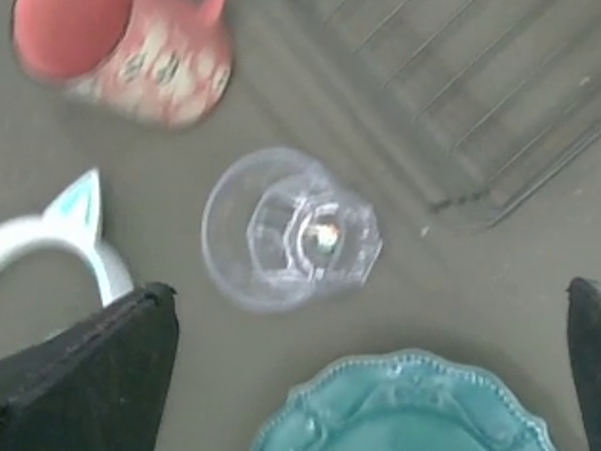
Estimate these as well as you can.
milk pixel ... Milk not visible.
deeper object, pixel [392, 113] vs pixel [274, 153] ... Pixel [392, 113].
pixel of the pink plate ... Pink plate not found.
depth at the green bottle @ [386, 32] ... Not found.
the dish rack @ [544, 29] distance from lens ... 433 mm.
